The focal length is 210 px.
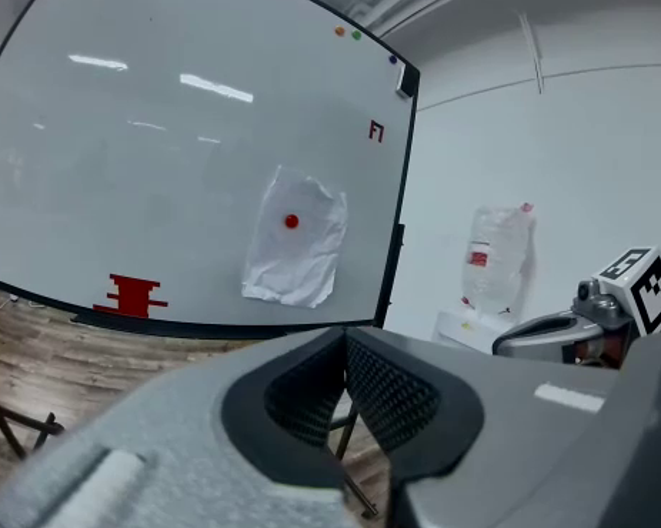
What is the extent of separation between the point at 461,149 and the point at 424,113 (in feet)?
1.666

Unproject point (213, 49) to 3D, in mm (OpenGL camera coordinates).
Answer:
(-266, 444, -292)

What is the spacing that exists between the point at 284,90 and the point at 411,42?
222.7cm

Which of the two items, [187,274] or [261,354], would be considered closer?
[261,354]

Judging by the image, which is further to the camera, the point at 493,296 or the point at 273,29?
the point at 493,296

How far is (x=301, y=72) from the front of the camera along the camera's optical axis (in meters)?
0.394

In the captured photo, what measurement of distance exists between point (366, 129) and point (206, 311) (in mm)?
612

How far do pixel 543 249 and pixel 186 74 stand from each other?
142.5 centimetres

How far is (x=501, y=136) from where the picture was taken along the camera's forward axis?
876 mm

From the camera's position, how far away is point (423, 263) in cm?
134.2

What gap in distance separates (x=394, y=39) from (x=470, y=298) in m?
2.745

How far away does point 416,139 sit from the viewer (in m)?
1.403

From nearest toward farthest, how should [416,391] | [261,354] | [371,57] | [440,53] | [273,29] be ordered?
[416,391] < [261,354] < [273,29] < [371,57] < [440,53]

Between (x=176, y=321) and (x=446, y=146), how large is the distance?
1639mm

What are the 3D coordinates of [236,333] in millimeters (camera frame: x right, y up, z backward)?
(-211, -160, -472)

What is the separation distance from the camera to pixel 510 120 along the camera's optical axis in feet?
2.675

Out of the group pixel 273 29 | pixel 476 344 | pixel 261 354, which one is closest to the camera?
pixel 261 354

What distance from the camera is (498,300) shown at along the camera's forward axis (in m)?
0.794

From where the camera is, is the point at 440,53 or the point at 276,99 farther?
the point at 440,53

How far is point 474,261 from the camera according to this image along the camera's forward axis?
844 millimetres

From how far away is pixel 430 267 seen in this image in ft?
4.252

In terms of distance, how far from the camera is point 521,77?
2.257 ft

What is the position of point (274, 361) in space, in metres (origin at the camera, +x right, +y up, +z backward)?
(-0.020, -0.036, -0.077)
